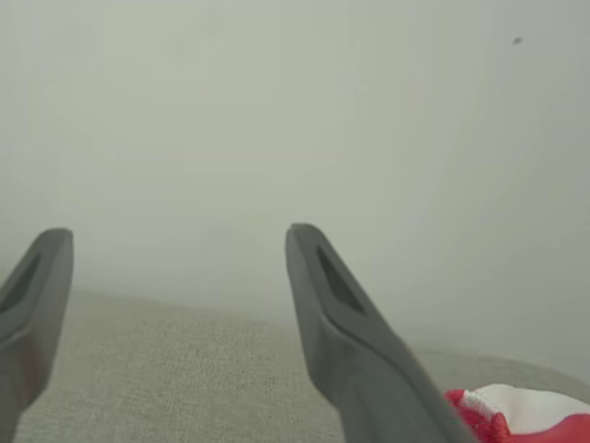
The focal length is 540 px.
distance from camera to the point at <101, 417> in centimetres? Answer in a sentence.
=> It's roughly 26.7 centimeters from the lens.
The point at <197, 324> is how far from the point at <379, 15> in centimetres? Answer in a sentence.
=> It's about 27.6 centimeters.
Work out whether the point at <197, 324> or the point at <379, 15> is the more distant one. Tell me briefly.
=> the point at <379, 15>
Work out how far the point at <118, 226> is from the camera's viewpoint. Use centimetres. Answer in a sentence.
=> The point at <118, 226> sits about 49.2 centimeters away.
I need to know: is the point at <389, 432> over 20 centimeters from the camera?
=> no
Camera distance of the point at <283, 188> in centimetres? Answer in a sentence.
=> That's 48.4 centimeters.
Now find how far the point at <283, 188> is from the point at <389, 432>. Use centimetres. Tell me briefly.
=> Approximately 41.7 centimeters.
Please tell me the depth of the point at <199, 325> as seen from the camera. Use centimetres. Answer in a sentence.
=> Its depth is about 36.7 centimeters.
